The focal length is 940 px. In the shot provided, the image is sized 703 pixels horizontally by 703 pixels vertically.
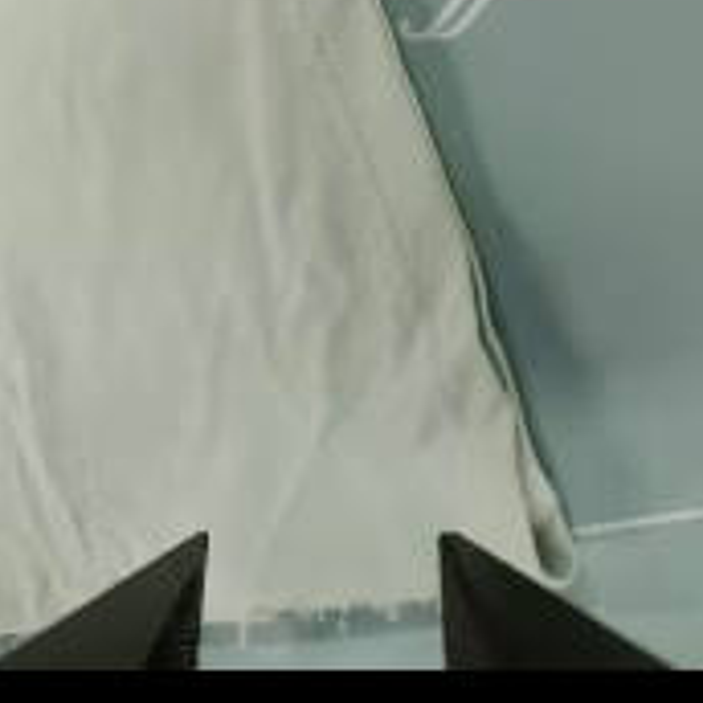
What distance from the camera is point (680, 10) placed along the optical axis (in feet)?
0.589

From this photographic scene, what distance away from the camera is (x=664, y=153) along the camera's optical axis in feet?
0.613

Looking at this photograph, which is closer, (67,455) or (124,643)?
(124,643)

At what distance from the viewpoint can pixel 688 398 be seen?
0.196 meters

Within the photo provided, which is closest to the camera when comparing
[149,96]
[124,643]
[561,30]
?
[124,643]

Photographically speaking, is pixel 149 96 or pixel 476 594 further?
pixel 149 96

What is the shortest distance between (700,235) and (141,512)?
21.0 cm

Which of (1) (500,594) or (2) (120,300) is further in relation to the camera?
(2) (120,300)

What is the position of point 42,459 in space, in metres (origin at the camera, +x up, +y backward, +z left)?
(-0.041, -0.347, 0.116)

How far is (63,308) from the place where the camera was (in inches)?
12.41

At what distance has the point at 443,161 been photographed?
0.216 m

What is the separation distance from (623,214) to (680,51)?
3.2 cm

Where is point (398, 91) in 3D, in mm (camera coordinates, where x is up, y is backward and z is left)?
(60, -218, -11)

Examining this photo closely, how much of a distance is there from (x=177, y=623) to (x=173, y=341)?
13.7 cm

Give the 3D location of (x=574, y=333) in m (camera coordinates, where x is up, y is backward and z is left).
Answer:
(0.004, -0.208, -0.049)

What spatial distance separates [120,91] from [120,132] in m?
0.012

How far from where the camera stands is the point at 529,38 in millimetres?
197

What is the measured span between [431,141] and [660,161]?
0.052 meters

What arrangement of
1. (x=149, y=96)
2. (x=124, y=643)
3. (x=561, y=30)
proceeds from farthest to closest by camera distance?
(x=149, y=96)
(x=561, y=30)
(x=124, y=643)

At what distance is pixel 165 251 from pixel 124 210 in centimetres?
2.0

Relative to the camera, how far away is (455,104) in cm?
21.1

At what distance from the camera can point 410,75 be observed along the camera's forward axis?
216 millimetres

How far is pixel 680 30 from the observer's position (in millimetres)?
180
